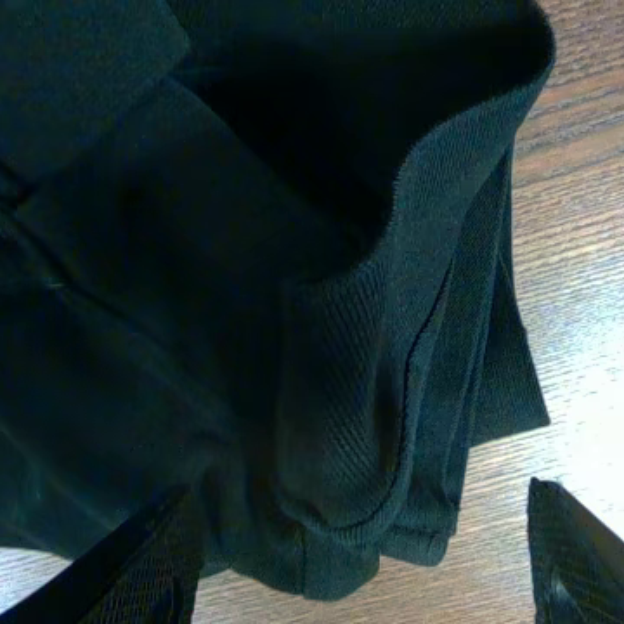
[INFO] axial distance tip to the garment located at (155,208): 0.07 metres
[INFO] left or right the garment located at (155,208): left
